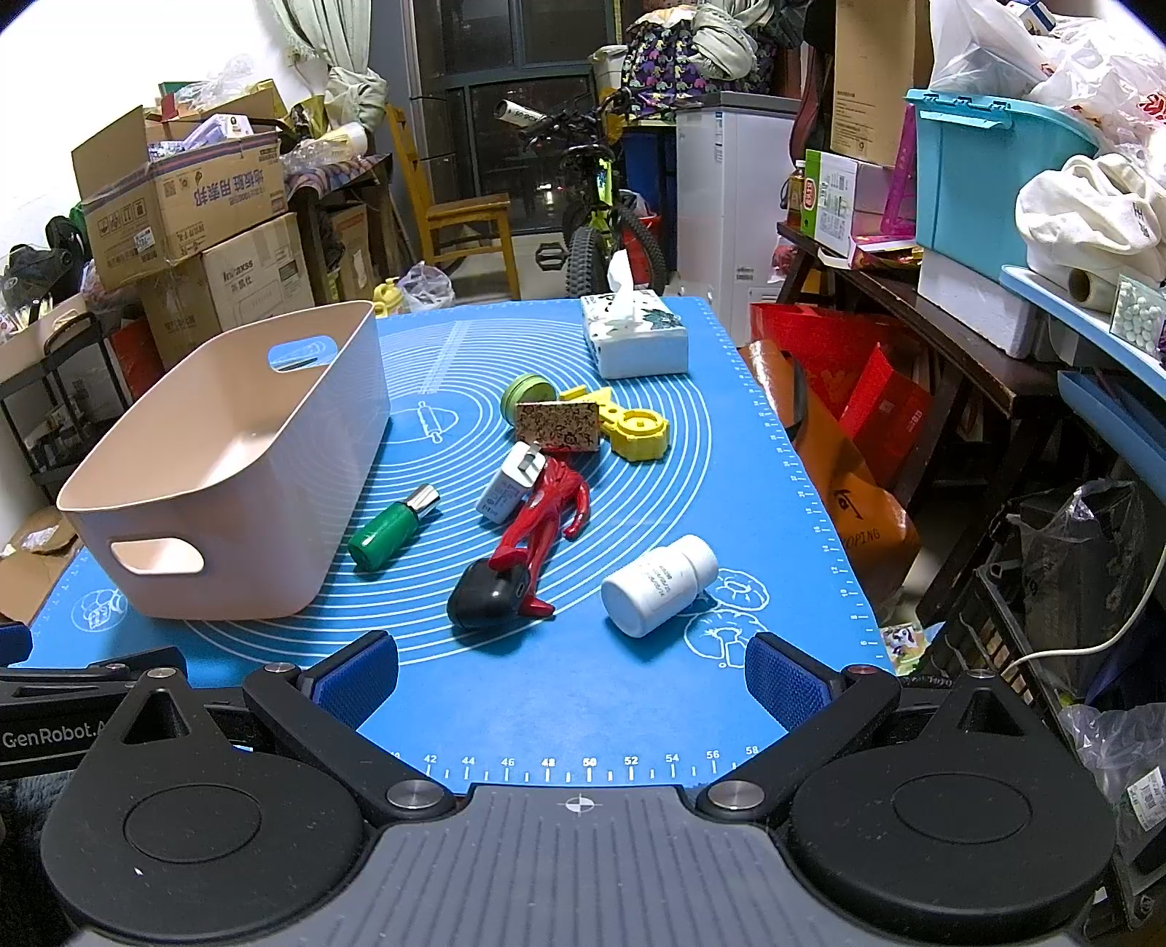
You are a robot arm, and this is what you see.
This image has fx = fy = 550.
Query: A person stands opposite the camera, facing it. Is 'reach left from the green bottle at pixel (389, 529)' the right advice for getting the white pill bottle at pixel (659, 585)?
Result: yes
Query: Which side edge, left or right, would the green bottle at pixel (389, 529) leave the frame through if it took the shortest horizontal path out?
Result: left
